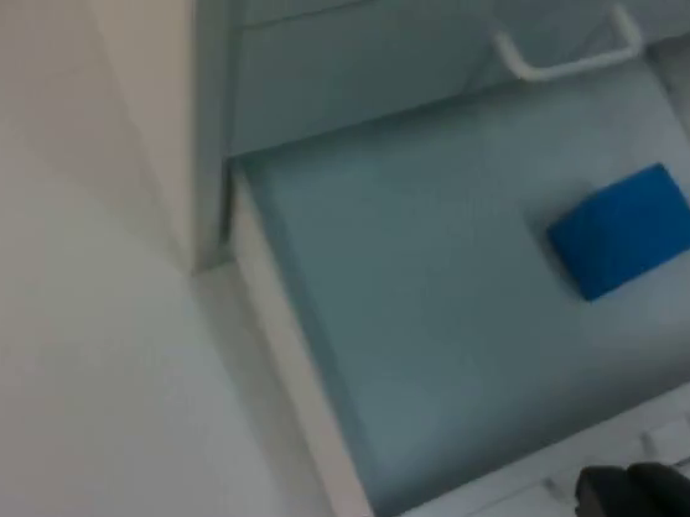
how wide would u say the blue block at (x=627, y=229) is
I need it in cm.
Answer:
approximately 5 centimetres
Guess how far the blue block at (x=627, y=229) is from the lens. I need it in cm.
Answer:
approximately 42 centimetres
